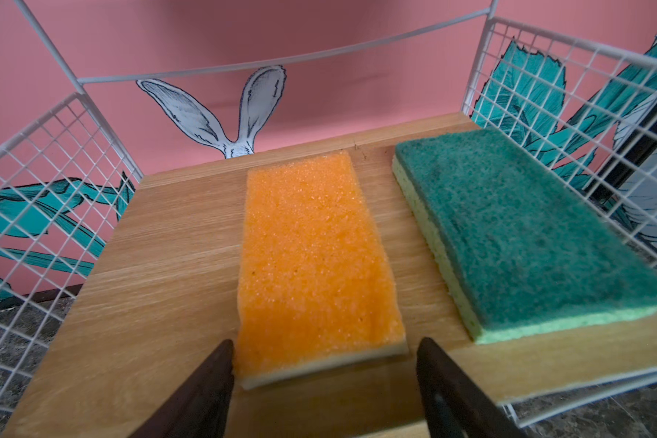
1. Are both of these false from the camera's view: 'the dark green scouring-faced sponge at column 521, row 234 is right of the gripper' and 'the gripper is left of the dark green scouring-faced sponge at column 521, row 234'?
no
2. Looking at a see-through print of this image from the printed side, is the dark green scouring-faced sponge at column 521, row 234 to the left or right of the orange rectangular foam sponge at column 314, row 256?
right
